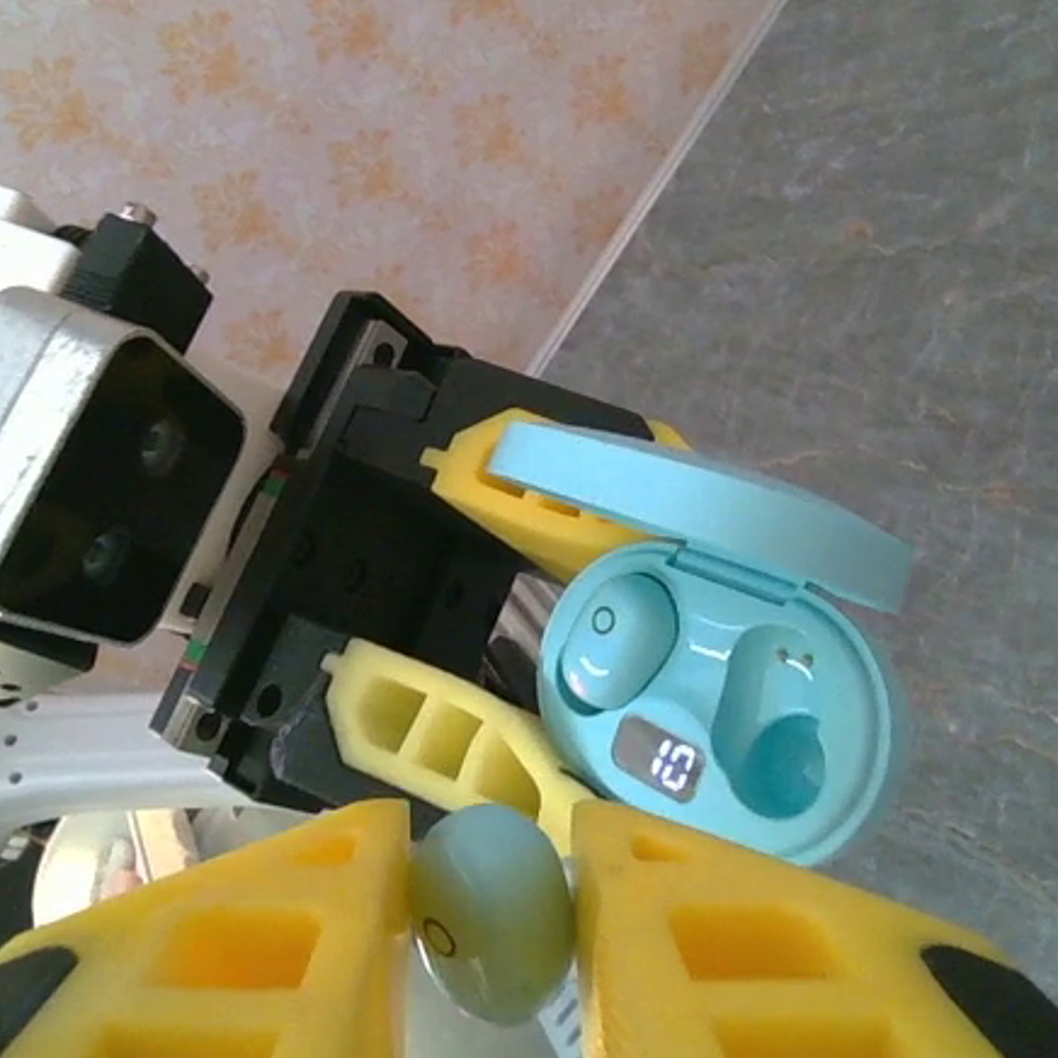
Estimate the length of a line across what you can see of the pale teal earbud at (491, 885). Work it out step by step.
Physical size ≈ 2.0 cm
Endpoints: (483, 804), (507, 1026)
Size in pixels = √((507 − 483)² + (1026 − 804)²) = 223 px
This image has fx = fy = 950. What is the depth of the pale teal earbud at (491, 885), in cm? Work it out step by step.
Distance = focal length × physical size ÷ size in pixels = 950 × 2.0 ÷ 223 = 8.5 cm
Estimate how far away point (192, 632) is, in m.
0.178
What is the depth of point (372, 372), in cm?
17.7
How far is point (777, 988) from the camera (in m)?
0.059
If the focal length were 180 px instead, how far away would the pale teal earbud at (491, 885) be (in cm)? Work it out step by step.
Distance = focal length × physical size ÷ size in pixels = 180 × 2.0 ÷ 223 = 1.6 cm
